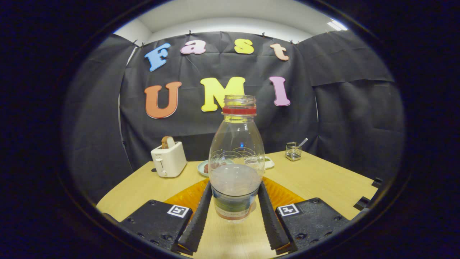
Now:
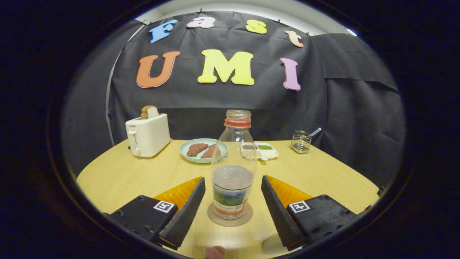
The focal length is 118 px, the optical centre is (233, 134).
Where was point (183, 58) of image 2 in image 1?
[185, 88]
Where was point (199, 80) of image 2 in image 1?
[202, 109]
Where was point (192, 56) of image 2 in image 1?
[193, 86]
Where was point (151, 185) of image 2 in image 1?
hidden
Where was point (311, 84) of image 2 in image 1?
[299, 96]
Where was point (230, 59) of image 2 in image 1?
[226, 86]
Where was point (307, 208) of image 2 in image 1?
on the gripper
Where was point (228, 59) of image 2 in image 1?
[224, 87]
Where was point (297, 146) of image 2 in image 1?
[290, 155]
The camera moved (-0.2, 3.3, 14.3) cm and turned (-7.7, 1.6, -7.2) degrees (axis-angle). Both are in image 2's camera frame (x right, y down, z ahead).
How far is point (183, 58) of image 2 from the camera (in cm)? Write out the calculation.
In image 1: (185, 88)
Lens distortion: too large to triangulate
Depth ≈ 54.6 cm
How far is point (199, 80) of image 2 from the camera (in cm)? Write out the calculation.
In image 1: (202, 109)
Lens distortion: too large to triangulate
Depth ≈ 60.1 cm
